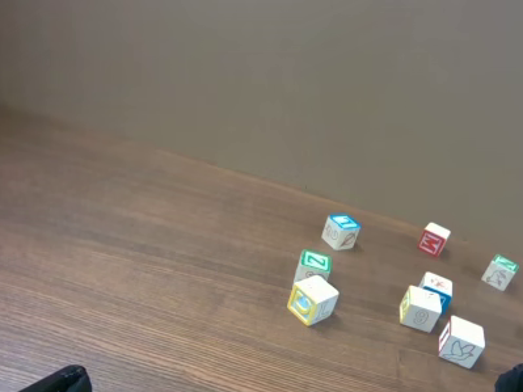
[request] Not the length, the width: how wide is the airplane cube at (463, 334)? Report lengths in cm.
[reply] approximately 3.6 cm
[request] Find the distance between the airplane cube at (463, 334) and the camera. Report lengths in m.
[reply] approximately 0.375 m
